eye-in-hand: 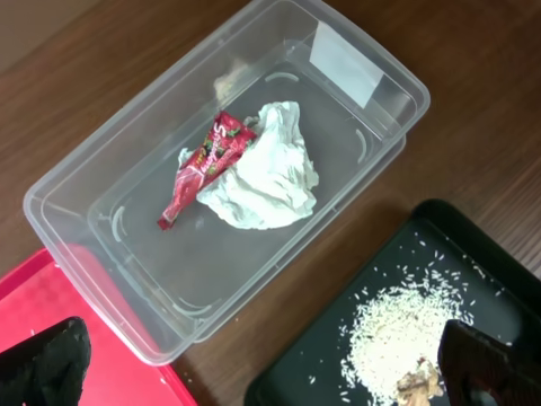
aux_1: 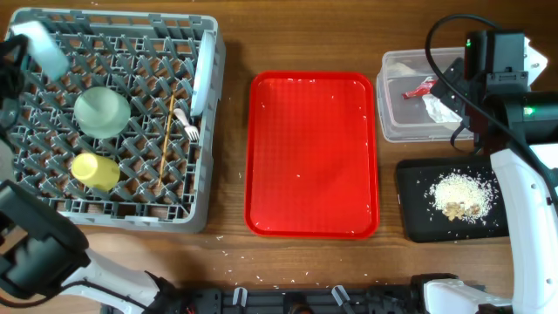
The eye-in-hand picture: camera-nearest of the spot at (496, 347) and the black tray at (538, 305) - the spot at (496, 347)
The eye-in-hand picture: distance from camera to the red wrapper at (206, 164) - 37.9 centimetres
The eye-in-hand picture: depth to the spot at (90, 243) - 36.1 centimetres
